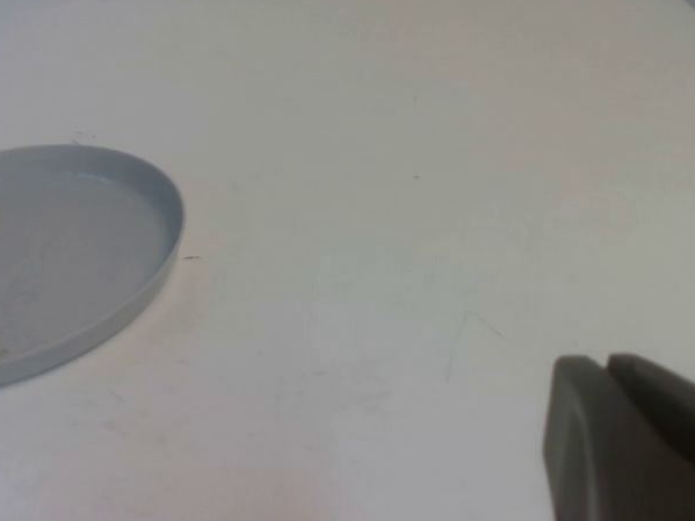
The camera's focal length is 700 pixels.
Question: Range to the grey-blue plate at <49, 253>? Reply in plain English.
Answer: Measured from the camera, the grey-blue plate at <49, 253> is 380 millimetres away.

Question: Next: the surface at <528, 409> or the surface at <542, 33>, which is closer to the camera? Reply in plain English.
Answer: Comparing the surface at <528, 409> with the surface at <542, 33>, the nearer to the camera is the surface at <528, 409>.

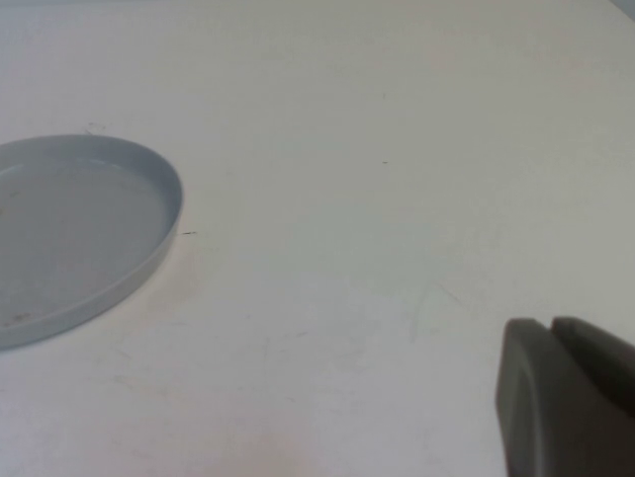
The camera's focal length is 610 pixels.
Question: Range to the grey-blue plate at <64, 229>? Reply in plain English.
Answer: Measured from the camera, the grey-blue plate at <64, 229> is 382 millimetres away.

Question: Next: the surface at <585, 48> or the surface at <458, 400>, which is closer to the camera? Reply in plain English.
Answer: Comparing the surface at <585, 48> with the surface at <458, 400>, the nearer to the camera is the surface at <458, 400>.

